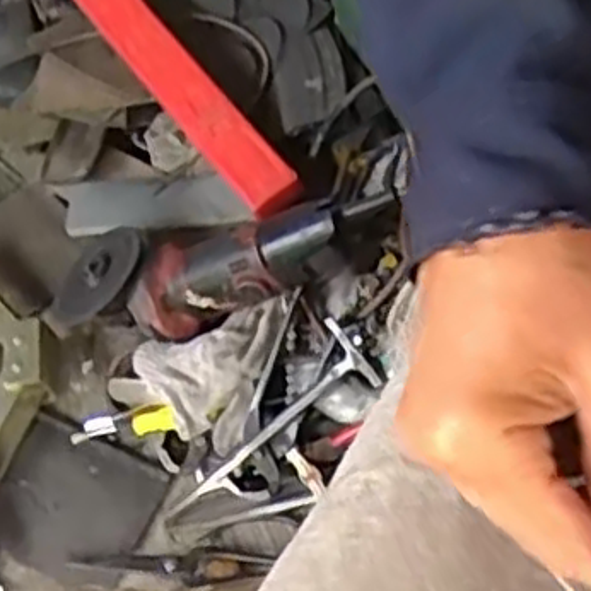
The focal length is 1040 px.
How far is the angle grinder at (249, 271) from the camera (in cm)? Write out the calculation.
Edges: (55, 317), (399, 193)
True size ≈ 29.3 cm
Size in pixels = √((399 − 55)² + (317 − 193)²) = 366 px
Distance = focal length × true size / size in pixels = 1040 × 29.3 / 366 = 83.3 cm
